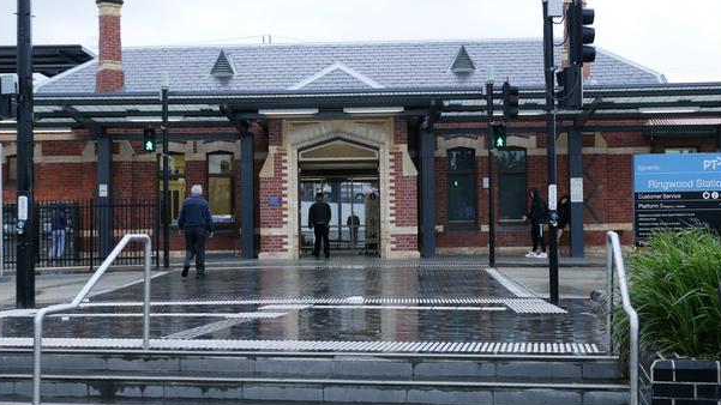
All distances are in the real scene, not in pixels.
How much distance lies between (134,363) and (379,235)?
15888 mm

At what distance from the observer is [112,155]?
23.8m

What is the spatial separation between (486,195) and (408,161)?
314cm

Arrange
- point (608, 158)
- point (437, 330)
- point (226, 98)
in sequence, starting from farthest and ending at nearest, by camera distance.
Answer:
1. point (608, 158)
2. point (226, 98)
3. point (437, 330)

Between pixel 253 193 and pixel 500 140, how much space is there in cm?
790

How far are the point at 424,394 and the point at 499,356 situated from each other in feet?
2.78

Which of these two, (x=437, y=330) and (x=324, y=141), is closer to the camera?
(x=437, y=330)

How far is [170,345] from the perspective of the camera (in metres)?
7.71

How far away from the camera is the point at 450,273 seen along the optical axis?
16.9 metres

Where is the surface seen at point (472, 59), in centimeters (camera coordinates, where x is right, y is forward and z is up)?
(369, 2636, 474)

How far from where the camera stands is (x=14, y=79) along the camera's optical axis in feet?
36.9

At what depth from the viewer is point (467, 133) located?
2251 centimetres

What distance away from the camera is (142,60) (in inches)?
1083

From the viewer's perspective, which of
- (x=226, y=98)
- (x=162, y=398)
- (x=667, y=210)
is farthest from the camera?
(x=226, y=98)

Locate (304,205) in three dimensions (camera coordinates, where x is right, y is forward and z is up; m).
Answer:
(-1.78, 25.20, -0.09)

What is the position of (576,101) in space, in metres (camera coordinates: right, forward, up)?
(2.79, 10.29, 1.31)

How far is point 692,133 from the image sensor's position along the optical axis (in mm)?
22666

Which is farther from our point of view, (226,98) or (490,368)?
(226,98)

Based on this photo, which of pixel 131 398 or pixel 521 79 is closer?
pixel 131 398

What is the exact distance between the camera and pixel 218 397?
6.75 m

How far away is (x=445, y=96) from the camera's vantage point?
64.7 ft

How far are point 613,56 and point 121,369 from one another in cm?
2224

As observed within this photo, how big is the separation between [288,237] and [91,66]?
10182mm
